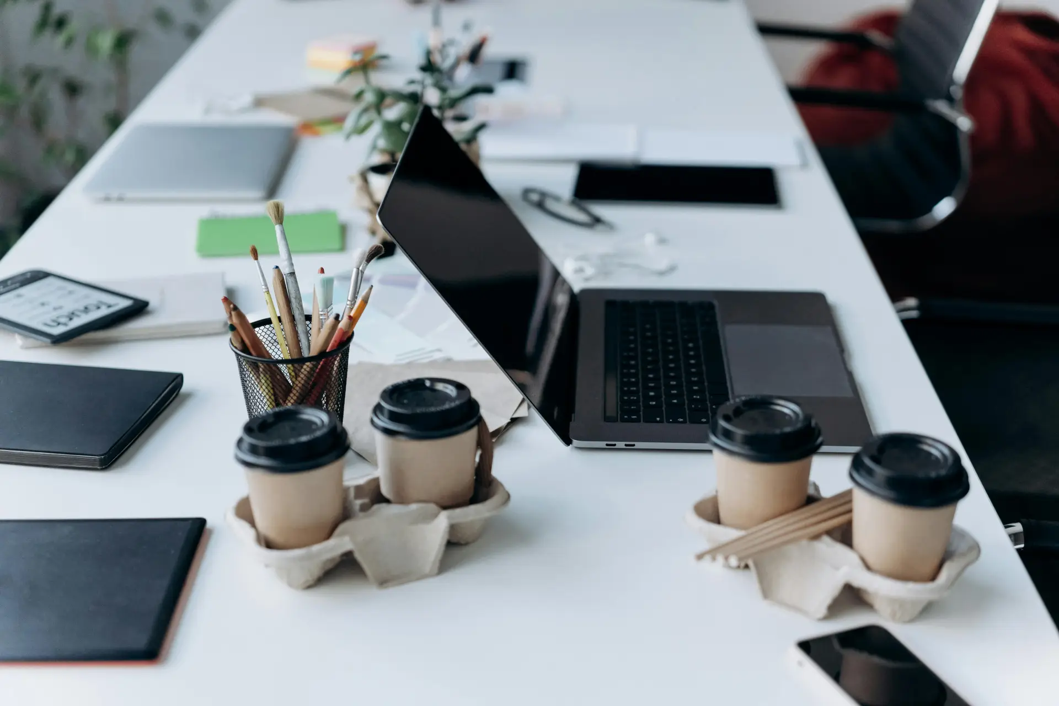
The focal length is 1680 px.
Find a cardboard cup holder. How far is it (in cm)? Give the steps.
Pixel: (836, 570)
Endpoints: (688, 523), (951, 587)
Apparent span = √((951 - 688)² + (587 - 523)²) = 271 px
Real span ≈ 18.5 cm
Distance from the camera = focal length × real span / apparent span = 1680 × 18.5 / 271 = 114.7 cm
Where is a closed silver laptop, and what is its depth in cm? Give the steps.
Pixel: (193, 164)
Endpoints: (93, 175), (290, 151)
Apparent span = √((290 - 93)² + (175 - 151)²) = 198 px
Real span ≈ 22.5 cm
Distance from the camera = focal length × real span / apparent span = 1680 × 22.5 / 198 = 190.9 cm
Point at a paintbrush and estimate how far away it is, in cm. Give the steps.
Pixel: (289, 276)
Endpoints: (273, 201), (304, 349)
Apparent span = √((304 - 273)² + (349 - 201)²) = 151 px
Real span ≈ 11.9 cm
Distance from the camera = focal length × real span / apparent span = 1680 × 11.9 / 151 = 132.4 cm
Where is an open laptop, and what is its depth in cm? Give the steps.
Pixel: (611, 330)
Endpoints: (378, 216), (865, 440)
Apparent span = √((865 - 378)² + (440 - 216)²) = 536 px
Real span ≈ 45.1 cm
Distance from the camera = focal length × real span / apparent span = 1680 × 45.1 / 536 = 141.4 cm
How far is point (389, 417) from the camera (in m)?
1.17
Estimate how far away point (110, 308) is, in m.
1.50
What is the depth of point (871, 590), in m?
1.14
